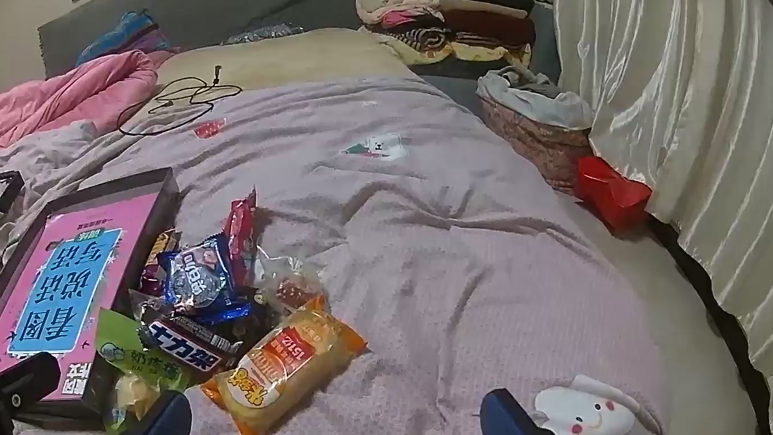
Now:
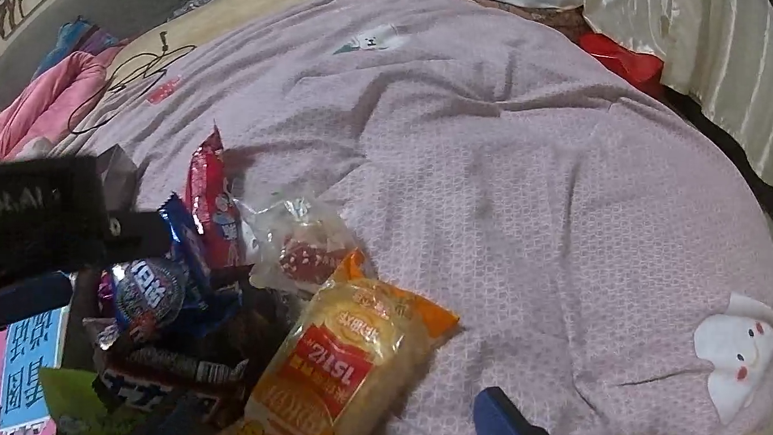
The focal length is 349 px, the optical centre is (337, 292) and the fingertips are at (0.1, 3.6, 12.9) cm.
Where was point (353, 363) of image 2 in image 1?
[304, 350]
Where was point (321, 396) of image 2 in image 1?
[283, 363]
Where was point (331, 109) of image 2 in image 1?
[331, 200]
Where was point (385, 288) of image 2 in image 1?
[331, 318]
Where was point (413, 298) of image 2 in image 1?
[344, 327]
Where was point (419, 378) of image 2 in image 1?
[339, 372]
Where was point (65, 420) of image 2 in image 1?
[107, 348]
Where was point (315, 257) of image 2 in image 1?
[297, 293]
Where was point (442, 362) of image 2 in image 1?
[353, 366]
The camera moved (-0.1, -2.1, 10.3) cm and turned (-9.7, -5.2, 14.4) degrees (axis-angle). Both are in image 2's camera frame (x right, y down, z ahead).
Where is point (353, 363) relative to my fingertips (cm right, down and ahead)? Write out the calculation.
Same point in image 1: (304, 350)
Lens distortion: small
With the camera's turn undone = (304, 350) rotated by (9.7, 5.2, -14.4) degrees = (344, 293)
Shift in y = 293 - 363 = -70 px
Pixels from centre = 293 - 292 = 1 px
Depth = (focal length * move down - pixels from centre * move ahead) / shift = (349 * (-2.1) - 1 * 10.3) / (-70) = (-732.9 - 10.3) / (-70) = -743.2 / (-70) = 10.6 cm
Right of the camera = (x - centre x) * depth / focal length = (353 - 337) * 10.6 / 349 = 0.5 cm
Down from the camera = (y - centre y) * depth / focal length = (363 - 292) * 10.6 / 349 = 2.2 cm
Offset = (right, down, depth) - fingertips = (0.5, 2.2, 10.6) - (0.1, 3.6, 12.9) = (0.4, -1.4, -2.3) cm
If I closed now, would that point be between the fingertips? no
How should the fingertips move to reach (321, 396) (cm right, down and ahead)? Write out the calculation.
Same point in image 1: (283, 363)
Lens distortion: small
With the camera's turn undone = (283, 363) rotated by (9.7, 5.2, -14.4) degrees = (327, 310)
Shift in y = 310 - 396 = -86 px
Pixels from centre = 310 - 292 = 18 px
Depth = (focal length * move down - pixels from centre * move ahead) / shift = (349 * (-2.1) - 18 * 10.3) / (-86) = (-732.9 - 185.4) / (-86) = -918.3 / (-86) = 10.7 cm
Right of the camera = (x - centre x) * depth / focal length = (321 - 337) * 10.7 / 349 = -0.5 cm
Down from the camera = (y - centre y) * depth / focal length = (396 - 292) * 10.7 / 349 = 3.2 cm
Offset = (right, down, depth) - fingertips = (-0.5, 3.2, 10.7) - (0.1, 3.6, 12.9) = (-0.6, -0.4, -2.2) cm
If I closed now, would that point be between the fingertips? yes
